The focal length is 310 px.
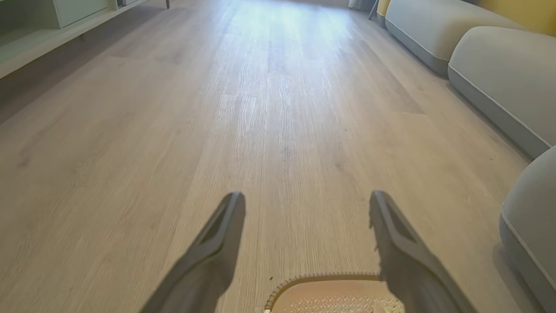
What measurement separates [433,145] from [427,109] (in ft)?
1.132

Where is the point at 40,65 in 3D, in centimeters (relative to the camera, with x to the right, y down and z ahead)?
(-100.6, -38.5, 142.1)

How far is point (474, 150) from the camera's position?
3.736 ft

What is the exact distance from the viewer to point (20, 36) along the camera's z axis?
3.754ft

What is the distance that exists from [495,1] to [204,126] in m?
2.329

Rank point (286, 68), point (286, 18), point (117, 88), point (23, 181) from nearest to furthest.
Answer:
point (23, 181) → point (117, 88) → point (286, 68) → point (286, 18)

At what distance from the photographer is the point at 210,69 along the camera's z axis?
158.0 cm

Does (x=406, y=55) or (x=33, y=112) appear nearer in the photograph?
(x=33, y=112)

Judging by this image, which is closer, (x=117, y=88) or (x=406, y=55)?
(x=117, y=88)

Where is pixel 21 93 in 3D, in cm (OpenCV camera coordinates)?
(-92.8, -22.9, 121.6)

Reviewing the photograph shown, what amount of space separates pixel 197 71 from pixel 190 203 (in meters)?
0.917

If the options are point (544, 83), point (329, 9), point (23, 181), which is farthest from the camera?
point (329, 9)

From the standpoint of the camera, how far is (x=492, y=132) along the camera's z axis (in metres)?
1.282

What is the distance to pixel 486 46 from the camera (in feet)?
4.533

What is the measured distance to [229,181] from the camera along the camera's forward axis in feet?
2.930

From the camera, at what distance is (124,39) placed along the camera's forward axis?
180.9 centimetres

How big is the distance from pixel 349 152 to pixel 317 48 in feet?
4.103

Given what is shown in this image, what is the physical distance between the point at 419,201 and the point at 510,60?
87.1cm

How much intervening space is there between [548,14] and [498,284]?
184.8cm

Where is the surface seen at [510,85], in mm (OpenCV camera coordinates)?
(979, -303, 1201)

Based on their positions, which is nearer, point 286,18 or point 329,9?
point 286,18

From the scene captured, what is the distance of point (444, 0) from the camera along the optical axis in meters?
2.108

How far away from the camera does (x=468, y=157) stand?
1.095 metres
